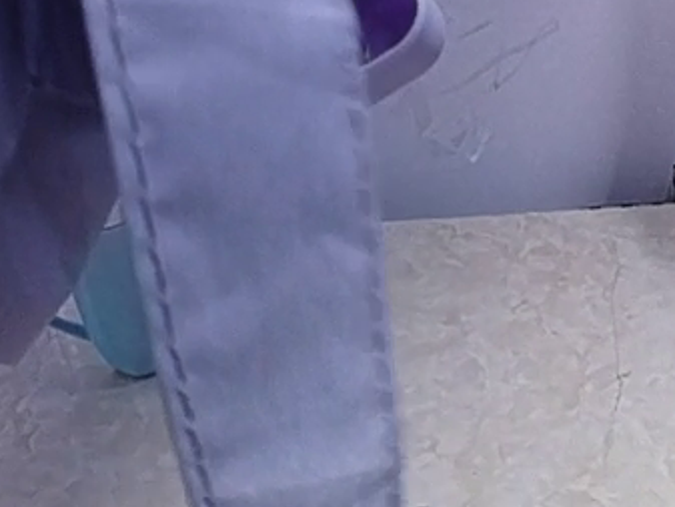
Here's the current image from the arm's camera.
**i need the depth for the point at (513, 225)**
I'd say 22.9 inches.

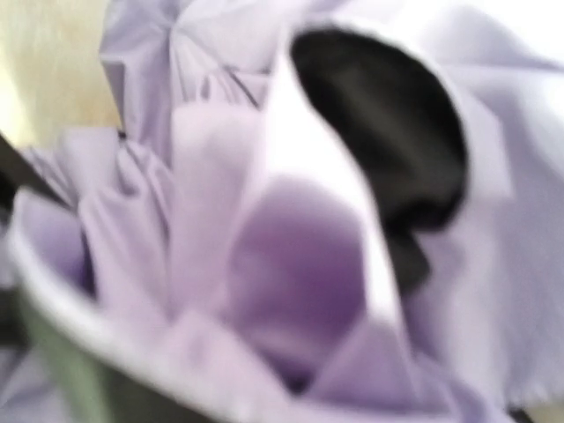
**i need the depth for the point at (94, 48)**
I'd say 6.6 inches.

